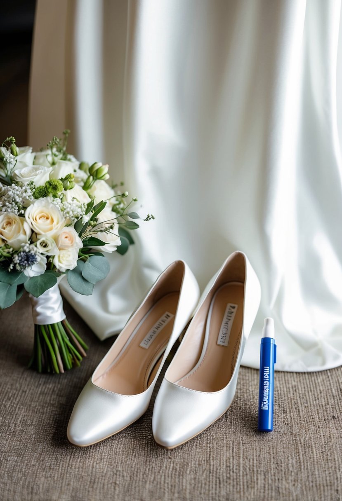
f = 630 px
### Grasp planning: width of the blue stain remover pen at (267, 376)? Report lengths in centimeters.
Approximately 1.5 cm

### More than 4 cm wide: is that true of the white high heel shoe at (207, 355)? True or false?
True

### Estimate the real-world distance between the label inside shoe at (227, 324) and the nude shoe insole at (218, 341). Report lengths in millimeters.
Approximately 25 mm

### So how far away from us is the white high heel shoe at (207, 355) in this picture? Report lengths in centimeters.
Approximately 72.2 cm

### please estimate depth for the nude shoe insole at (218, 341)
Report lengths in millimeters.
Approximately 735 mm

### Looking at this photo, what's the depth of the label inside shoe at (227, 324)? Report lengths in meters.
Approximately 0.748 m

